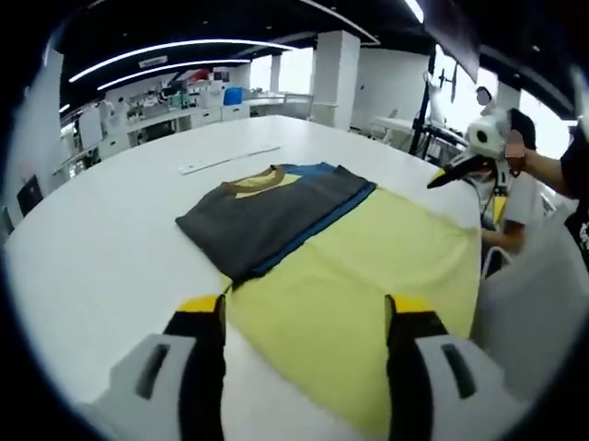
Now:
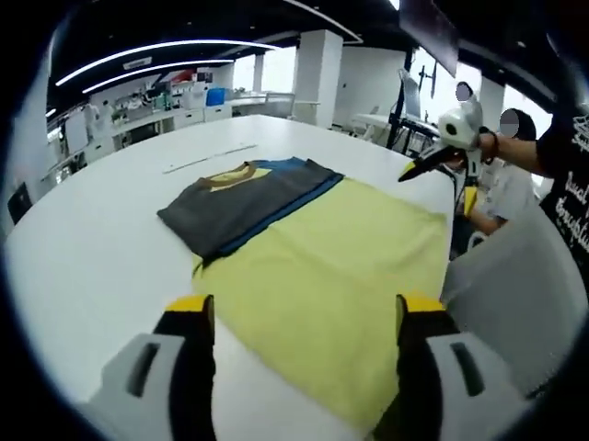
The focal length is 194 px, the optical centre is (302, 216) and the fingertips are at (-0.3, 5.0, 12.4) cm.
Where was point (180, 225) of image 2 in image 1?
[203, 237]
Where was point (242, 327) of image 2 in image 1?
[275, 353]
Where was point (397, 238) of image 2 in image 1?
[434, 254]
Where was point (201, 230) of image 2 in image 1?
[228, 244]
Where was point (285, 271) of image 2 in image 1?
[327, 294]
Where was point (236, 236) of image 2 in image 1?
[269, 254]
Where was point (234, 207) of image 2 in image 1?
[264, 218]
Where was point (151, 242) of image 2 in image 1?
[169, 254]
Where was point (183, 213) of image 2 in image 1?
[206, 223]
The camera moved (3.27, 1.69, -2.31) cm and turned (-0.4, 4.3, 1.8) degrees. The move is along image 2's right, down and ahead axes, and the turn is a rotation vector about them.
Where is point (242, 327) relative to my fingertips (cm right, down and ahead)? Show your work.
In image 1: (275, 353)
Lens distortion: too large to triangulate
Estimated depth ≈ 15.1 cm
Right of the camera ≈ -5.6 cm
Down from the camera ≈ 10.3 cm
Offset = (right, down, depth) - fingertips = (-5.6, 10.3, 15.1) - (-0.3, 5.0, 12.4) = (-5.3, 5.3, 2.7) cm
If I closed now, would that point be between the fingertips? no
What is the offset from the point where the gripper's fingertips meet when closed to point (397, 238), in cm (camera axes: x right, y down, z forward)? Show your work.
In image 1: (434, 254)
Lens distortion: too large to triangulate
Estimated depth ≈ 27.3 cm
Right of the camera ≈ 14.5 cm
Down from the camera ≈ 3.5 cm
Offset = (right, down, depth) - fingertips = (14.5, 3.5, 27.3) - (-0.3, 5.0, 12.4) = (14.8, -1.5, 14.9) cm
If I closed now, would that point be between the fingertips? no
